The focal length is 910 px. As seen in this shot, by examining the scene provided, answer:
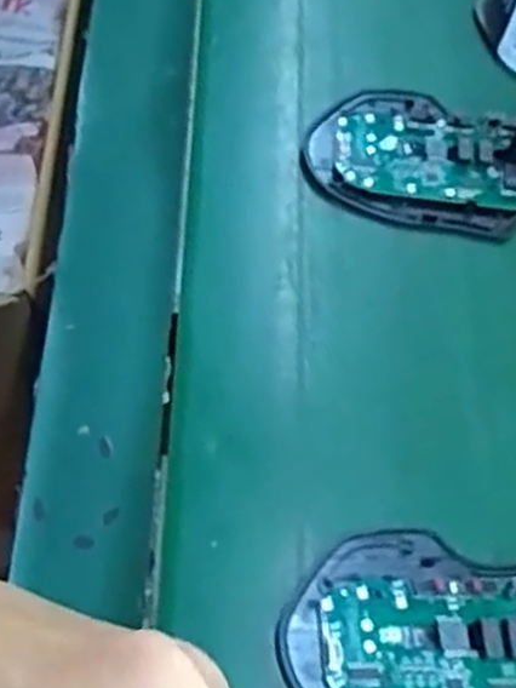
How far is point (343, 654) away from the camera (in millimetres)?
328

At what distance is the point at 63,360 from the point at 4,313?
0.175 metres

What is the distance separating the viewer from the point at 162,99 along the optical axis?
0.435m

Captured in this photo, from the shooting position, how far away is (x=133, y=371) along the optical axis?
0.374 meters

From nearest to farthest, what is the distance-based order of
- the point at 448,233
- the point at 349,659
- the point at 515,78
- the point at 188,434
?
the point at 349,659
the point at 188,434
the point at 448,233
the point at 515,78

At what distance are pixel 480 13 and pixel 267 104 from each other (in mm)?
124

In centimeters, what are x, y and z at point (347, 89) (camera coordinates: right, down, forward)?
(4.3, -12.4, 44.8)

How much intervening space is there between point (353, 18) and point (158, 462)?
10.05 inches

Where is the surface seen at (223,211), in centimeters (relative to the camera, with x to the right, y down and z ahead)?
(-1.6, -6.0, 41.3)

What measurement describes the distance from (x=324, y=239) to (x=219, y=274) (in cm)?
5.1

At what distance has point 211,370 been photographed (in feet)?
1.254

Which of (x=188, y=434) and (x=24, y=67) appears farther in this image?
(x=24, y=67)

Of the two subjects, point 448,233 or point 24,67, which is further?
point 24,67

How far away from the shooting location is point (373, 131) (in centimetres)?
42.8

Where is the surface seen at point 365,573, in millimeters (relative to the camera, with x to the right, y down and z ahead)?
(38, 83, 343)

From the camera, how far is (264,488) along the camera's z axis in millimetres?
358

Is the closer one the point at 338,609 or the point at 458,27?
the point at 338,609

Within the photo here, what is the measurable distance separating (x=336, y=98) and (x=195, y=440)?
0.609 feet

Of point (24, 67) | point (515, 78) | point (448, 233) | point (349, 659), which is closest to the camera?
point (349, 659)

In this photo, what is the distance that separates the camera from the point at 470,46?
469mm

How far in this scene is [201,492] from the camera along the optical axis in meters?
0.357

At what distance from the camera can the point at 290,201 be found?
1.369 feet

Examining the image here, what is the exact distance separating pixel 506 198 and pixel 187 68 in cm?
16.3
